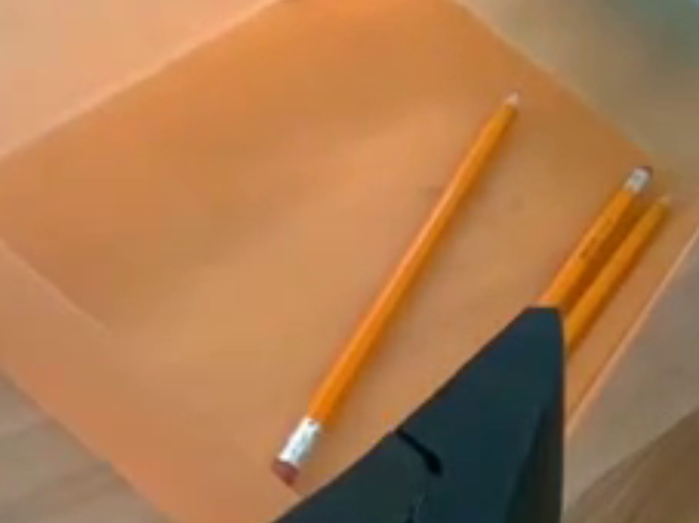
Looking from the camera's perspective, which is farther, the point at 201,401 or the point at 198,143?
the point at 198,143

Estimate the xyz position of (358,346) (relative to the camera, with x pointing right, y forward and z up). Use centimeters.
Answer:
(0.4, 30.7, -2.5)

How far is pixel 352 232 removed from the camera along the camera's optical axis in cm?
33.7

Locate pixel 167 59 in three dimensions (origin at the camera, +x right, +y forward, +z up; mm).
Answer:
(-60, 355, 69)

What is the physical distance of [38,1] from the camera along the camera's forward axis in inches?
11.35

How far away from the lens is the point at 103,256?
0.309 meters

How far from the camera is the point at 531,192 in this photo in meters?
0.369

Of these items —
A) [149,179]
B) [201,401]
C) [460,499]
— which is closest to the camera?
[460,499]

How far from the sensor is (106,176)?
323 mm

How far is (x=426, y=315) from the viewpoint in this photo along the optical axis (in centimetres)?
32.7

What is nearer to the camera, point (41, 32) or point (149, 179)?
point (41, 32)

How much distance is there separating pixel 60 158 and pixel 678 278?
0.217 metres

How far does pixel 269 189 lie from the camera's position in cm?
33.7

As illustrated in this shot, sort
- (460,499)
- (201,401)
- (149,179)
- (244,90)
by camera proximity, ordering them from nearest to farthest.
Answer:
(460,499), (201,401), (149,179), (244,90)

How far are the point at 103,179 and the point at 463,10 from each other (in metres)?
0.173

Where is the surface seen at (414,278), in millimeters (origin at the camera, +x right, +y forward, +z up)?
(22, 333, -5)

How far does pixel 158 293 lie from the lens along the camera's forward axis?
0.307 metres

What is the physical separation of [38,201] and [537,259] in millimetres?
160

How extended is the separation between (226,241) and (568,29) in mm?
168

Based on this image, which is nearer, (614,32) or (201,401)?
(201,401)

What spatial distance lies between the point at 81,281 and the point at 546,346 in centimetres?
22.8

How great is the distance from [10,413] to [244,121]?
0.123 m

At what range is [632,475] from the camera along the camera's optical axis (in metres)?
0.314
